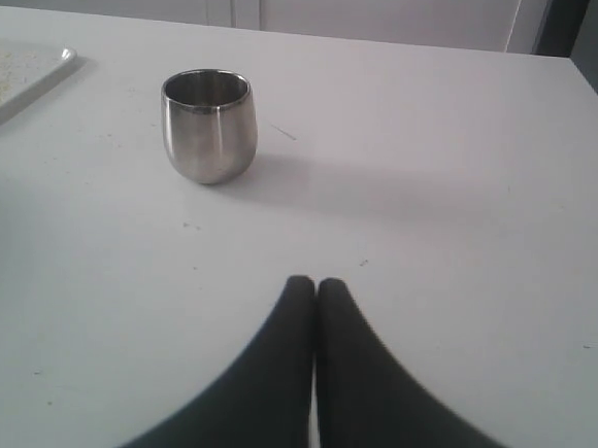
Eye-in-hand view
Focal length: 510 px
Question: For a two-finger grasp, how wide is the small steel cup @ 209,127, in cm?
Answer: Approximately 7.1 cm.

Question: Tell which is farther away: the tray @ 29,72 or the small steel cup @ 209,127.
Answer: It's the tray.

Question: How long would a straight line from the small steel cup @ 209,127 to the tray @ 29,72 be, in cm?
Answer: That's roughly 31.2 cm.

